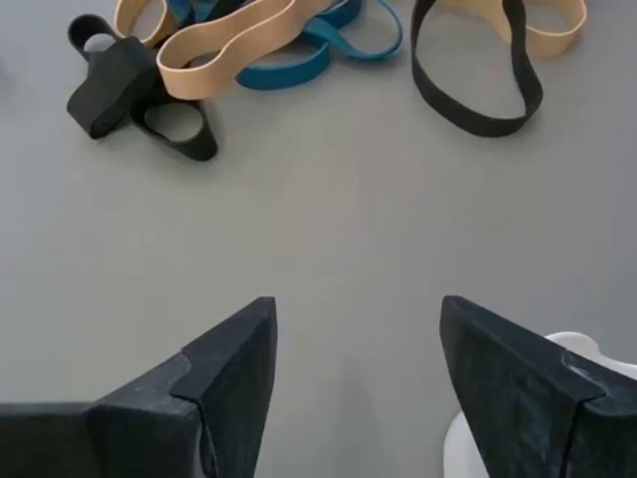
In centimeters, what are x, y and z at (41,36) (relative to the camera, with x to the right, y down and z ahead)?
(-17.2, -12.6, 26.5)

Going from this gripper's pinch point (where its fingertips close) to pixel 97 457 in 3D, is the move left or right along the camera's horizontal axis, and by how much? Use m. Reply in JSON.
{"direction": "left", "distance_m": 0.029}

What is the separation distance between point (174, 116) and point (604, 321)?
0.232 meters

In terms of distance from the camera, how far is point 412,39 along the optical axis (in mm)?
247

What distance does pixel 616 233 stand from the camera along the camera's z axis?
0.200 m

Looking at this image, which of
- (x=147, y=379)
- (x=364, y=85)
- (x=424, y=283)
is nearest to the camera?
(x=147, y=379)

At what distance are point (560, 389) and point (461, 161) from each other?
0.568ft

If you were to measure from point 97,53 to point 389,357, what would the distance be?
212mm

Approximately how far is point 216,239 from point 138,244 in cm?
3.7

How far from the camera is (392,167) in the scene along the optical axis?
21.8 centimetres

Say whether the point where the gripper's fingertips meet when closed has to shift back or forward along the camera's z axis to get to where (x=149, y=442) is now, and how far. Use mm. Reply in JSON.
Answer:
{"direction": "back", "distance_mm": 65}

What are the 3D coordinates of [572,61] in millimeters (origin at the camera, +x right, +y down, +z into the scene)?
(145, -101, 245)

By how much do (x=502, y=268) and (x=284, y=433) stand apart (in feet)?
0.387

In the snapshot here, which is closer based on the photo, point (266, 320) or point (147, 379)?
point (147, 379)

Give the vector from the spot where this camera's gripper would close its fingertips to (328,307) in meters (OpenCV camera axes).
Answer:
(-0.006, 0.010, 0.079)

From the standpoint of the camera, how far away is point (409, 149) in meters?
0.222

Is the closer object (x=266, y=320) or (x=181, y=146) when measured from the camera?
(x=266, y=320)

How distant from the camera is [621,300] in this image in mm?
186

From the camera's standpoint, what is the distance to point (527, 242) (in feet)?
0.652

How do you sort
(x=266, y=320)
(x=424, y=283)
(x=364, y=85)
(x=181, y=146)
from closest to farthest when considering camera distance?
(x=266, y=320) → (x=424, y=283) → (x=181, y=146) → (x=364, y=85)

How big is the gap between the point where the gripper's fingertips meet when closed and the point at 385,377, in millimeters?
77

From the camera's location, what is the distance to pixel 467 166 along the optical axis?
21.7cm

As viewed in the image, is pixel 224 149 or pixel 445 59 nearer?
pixel 224 149

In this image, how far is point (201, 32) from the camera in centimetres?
22.7

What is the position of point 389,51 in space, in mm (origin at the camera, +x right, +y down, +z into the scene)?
(40, -106, 244)

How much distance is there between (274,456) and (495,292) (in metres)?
0.115

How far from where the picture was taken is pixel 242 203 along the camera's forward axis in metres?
0.211
